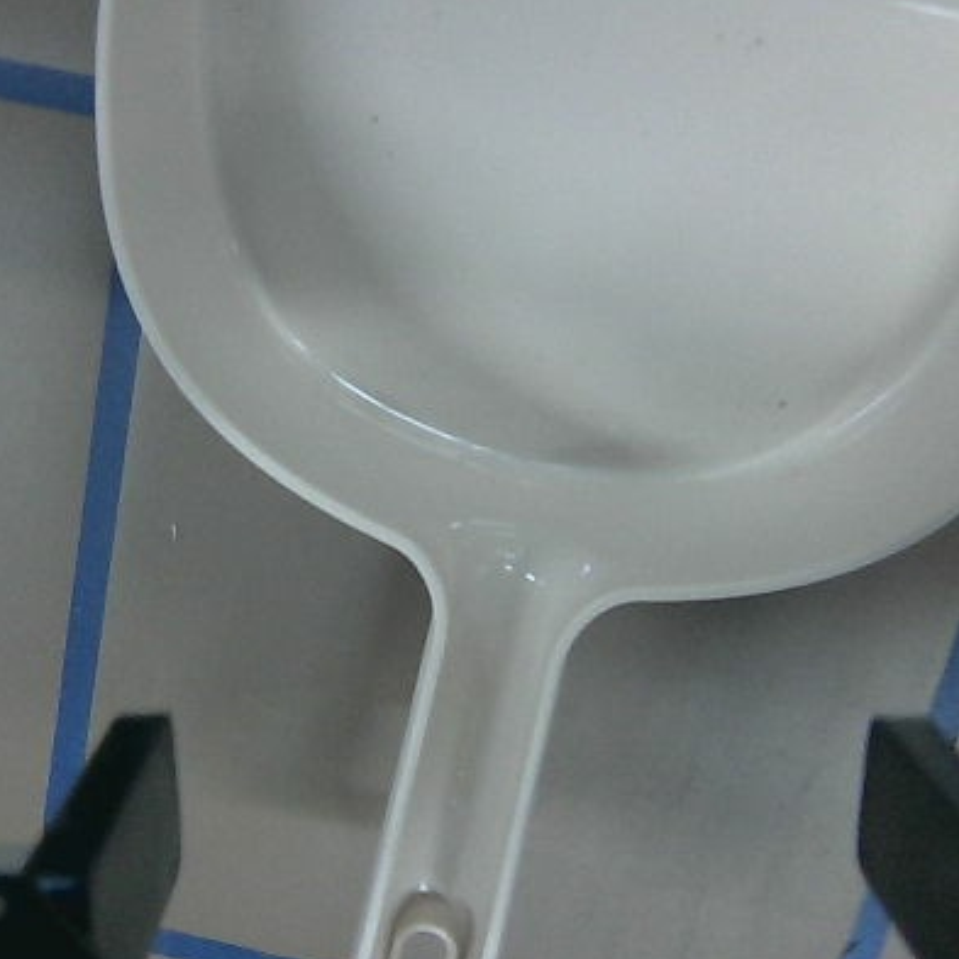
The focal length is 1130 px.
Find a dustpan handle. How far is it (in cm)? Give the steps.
Pixel: (511, 611)
Endpoints: (388, 806), (524, 834)
Size in pixels = √((524 - 388)² + (834 - 806)²) = 139 px
True size ≈ 3.1 cm
Distance = focal length · true size / size in pixels = 1130 · 3.1 / 139 = 25.2 cm
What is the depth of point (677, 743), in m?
0.306
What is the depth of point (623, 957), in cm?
31.7
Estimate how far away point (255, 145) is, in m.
0.277
